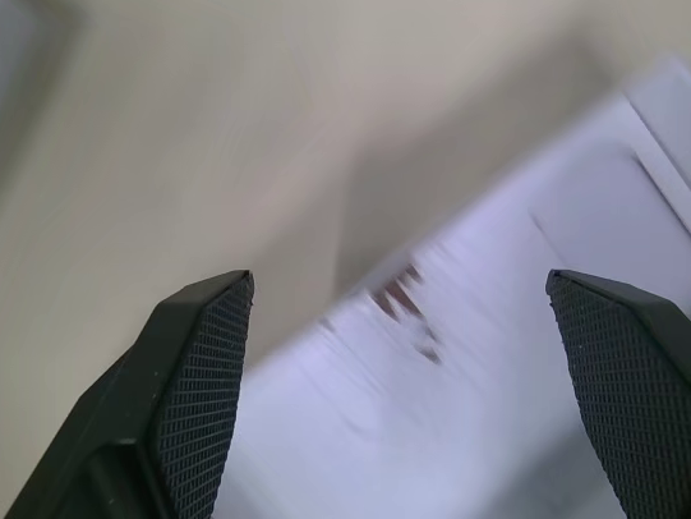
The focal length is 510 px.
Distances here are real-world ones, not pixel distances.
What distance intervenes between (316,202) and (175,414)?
0.078m

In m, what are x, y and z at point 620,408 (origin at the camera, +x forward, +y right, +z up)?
(0.076, 0.042, -0.023)

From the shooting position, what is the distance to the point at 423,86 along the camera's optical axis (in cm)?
13.6

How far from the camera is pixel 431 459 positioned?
128 mm

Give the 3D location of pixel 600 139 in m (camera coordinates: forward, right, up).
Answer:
(0.131, 0.068, 0.032)

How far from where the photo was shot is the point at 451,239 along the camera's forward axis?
0.427ft

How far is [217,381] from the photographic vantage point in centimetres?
8.1

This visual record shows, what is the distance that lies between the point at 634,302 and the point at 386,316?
63 mm

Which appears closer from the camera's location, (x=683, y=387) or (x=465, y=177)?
(x=683, y=387)

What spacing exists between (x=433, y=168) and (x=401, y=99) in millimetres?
21

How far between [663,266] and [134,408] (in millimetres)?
129

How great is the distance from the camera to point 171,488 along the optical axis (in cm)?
6.3

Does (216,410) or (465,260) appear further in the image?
(465,260)

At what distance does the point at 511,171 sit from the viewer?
0.436ft

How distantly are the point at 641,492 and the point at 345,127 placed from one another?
0.103m

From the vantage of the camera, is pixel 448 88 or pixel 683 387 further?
pixel 448 88

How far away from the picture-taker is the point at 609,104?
132 millimetres

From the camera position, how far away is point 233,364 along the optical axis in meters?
0.091

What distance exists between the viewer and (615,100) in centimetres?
13.2

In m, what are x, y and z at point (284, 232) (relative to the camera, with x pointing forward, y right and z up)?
(0.132, -0.016, 0.007)

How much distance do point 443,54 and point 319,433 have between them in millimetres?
106
